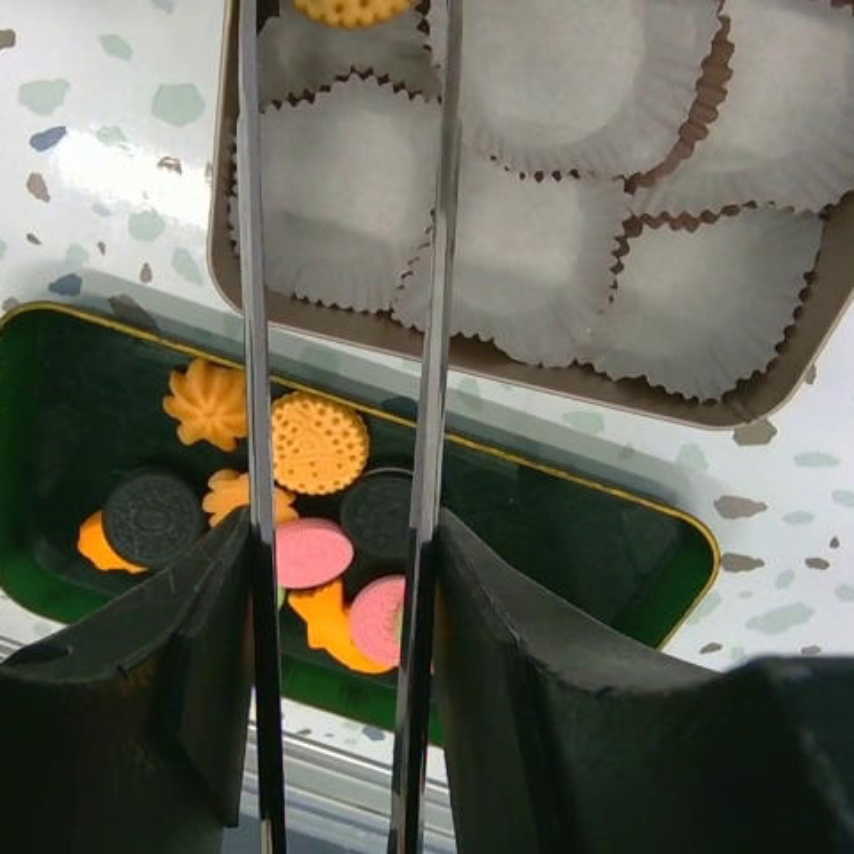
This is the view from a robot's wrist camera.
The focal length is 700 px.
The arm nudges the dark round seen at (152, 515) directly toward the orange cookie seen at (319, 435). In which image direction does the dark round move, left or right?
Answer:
Right
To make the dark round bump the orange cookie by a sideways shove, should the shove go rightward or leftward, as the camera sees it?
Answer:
Rightward
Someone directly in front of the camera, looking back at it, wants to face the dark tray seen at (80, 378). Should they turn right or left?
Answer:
Right
